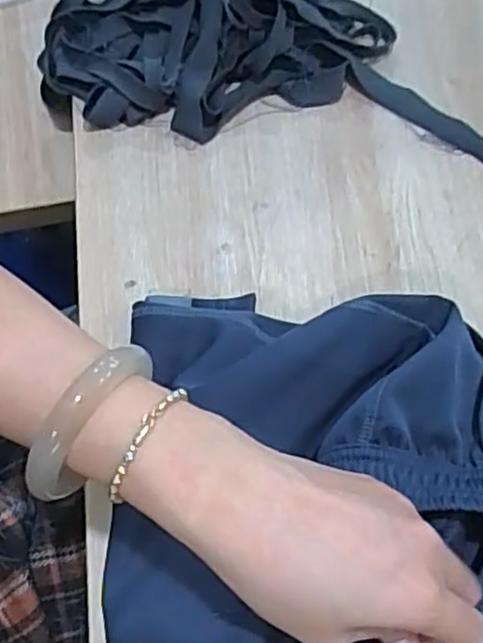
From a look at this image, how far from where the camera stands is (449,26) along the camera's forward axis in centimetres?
50.0

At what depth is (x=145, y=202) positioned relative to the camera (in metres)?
0.444

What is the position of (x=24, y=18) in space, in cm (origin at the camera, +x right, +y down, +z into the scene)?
(-16.3, -22.6, 55.4)

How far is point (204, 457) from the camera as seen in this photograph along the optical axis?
0.259 m

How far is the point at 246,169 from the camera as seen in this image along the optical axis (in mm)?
454

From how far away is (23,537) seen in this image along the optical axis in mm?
368

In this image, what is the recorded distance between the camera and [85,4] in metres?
0.488

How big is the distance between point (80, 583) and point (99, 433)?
6.72 inches

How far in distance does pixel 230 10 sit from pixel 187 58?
39 mm

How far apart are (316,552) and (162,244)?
0.238 m

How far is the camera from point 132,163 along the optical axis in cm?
45.3

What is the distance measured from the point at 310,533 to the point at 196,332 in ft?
0.501

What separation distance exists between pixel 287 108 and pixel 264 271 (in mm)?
122

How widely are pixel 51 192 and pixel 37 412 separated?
274mm

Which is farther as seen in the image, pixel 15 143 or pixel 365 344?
pixel 15 143

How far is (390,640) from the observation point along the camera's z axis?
29.3cm

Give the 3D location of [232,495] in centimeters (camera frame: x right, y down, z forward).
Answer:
(-0.3, 6.4, 25.4)

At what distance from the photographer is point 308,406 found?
1.232 ft

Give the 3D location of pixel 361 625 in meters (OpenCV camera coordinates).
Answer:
(0.046, 0.116, 0.259)
